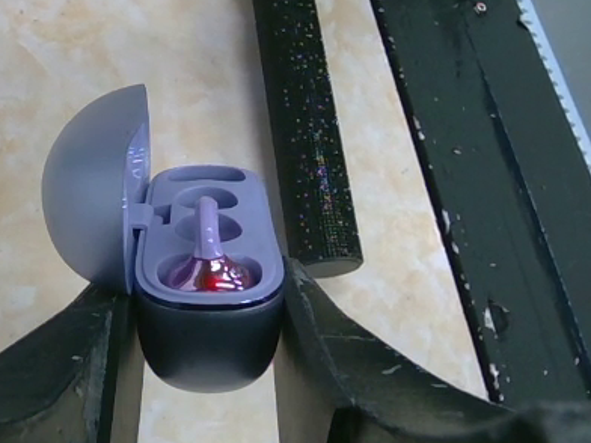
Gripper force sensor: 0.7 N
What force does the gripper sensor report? 0.7 N
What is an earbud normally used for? Listening to audio
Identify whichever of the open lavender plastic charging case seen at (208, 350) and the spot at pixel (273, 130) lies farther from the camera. the spot at pixel (273, 130)
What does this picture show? An open purple earbud case with one earbud in it sits between two dark gripper fingers, near a black speckled rod on a cream marbled surface.
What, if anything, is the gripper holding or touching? It is holding the open purple earbud case between its fingers.
